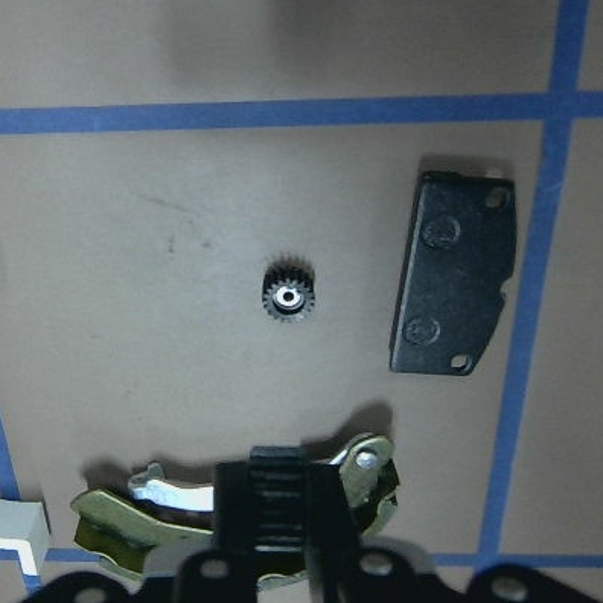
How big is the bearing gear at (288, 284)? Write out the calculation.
Actual size: about 2.3 cm
Opposite edges: (288, 265), (288, 320)
Size in the image = 320 - 265 = 55 px
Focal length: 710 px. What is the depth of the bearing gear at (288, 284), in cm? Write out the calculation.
Distance from the camera = focal length * actual size / size in the image = 710 * 2.3 / 55 = 29.7 cm
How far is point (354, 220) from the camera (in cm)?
28.1
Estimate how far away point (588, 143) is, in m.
0.262
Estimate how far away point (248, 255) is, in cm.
29.0
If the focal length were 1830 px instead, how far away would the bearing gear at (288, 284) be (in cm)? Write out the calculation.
Distance from the camera = focal length * actual size / size in the image = 1830 * 2.3 / 55 = 76.5 cm
